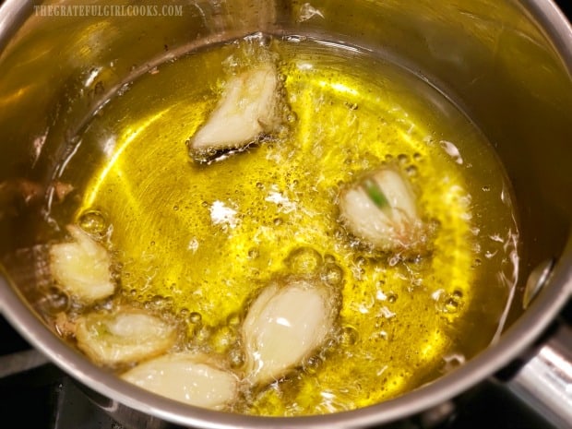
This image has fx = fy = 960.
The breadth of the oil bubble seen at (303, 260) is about 1.0 cm.
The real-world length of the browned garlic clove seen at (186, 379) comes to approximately 3.0 cm.
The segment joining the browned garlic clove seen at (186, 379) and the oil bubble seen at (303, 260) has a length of 5.1 cm.
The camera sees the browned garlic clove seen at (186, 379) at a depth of 24.7 cm.
